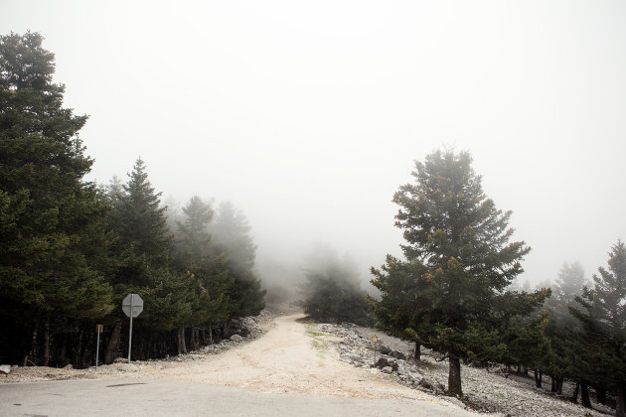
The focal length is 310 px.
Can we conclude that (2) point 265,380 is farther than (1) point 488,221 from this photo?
No

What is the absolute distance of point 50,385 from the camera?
385 inches

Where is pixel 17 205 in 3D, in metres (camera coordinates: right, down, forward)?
(-10.39, -0.12, 10.83)

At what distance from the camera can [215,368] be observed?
57.7 ft

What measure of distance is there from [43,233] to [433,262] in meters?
18.4

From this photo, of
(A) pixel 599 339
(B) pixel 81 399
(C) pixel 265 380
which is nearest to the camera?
(B) pixel 81 399

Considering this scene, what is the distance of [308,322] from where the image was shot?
2227 inches

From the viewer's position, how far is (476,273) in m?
15.9

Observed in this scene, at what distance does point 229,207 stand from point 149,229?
65.1 feet

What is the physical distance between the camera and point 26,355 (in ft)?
43.7

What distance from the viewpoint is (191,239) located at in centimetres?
3058

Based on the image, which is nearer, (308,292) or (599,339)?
(599,339)

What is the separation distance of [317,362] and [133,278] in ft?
44.2

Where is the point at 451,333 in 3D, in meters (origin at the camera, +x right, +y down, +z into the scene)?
(6.54, 5.88, 14.52)

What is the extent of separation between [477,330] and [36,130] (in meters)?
22.4

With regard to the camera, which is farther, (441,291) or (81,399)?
(441,291)

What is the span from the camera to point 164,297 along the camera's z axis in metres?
20.9

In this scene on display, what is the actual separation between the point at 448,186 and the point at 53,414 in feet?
59.8

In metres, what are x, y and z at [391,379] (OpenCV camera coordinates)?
(4.26, 9.23, 16.59)

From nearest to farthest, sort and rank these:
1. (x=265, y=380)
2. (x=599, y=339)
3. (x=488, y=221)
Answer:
(x=265, y=380) → (x=488, y=221) → (x=599, y=339)

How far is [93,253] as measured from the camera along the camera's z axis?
17.3 meters

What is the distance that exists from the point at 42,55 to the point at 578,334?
1658 inches

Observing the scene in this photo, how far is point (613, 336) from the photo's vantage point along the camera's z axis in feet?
76.0
